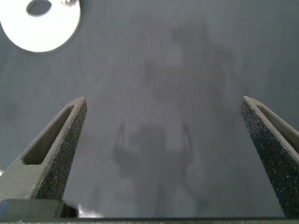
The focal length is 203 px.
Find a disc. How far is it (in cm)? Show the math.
Location: (36, 34)
Opposite edges: (2, 26), (77, 26)
Size in the image = 77 - 2 = 75 px
Physical size: about 12.5 cm
Depth = focal length * physical size / size in the image = 203 * 12.5 / 75 = 33.8 cm
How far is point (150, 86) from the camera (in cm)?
33.6
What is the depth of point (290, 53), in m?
0.332
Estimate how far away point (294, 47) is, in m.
0.333
